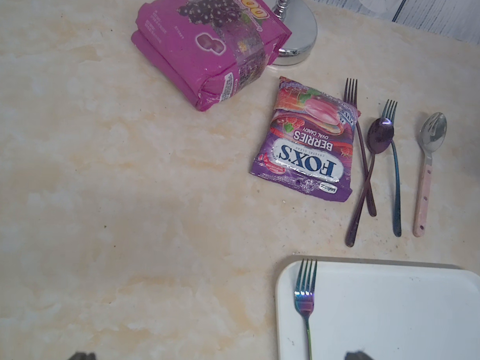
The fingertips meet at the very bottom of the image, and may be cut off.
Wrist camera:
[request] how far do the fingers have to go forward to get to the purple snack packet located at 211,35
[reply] 0.296 metres
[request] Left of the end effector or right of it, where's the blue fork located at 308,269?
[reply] Right
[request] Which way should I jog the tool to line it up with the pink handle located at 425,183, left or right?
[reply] Right
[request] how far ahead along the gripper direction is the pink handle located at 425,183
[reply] 0.294 metres
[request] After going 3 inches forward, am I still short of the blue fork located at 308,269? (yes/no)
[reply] Yes
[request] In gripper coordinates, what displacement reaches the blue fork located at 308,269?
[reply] Right by 0.114 metres; down by 0.108 metres; forward by 0.173 metres
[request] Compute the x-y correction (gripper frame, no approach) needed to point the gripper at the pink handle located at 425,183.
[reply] Right by 0.318 metres; down by 0.058 metres
